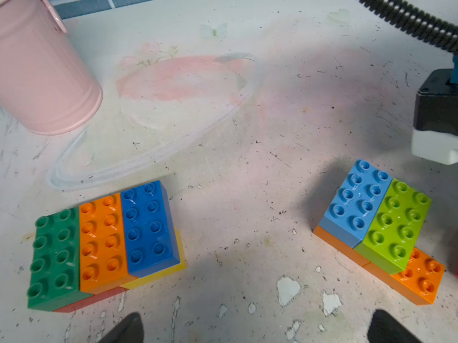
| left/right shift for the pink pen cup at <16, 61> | 20.9 cm to the left. |
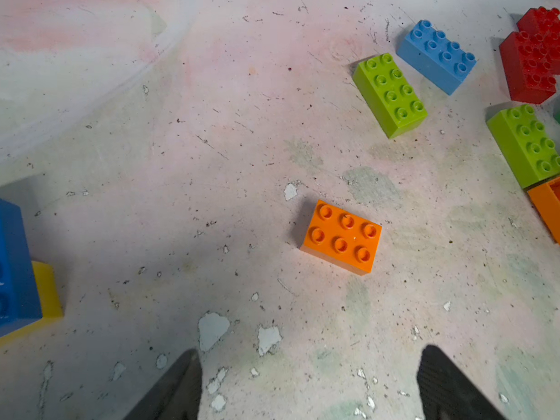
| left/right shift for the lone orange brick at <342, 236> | 2.1 cm to the right. |
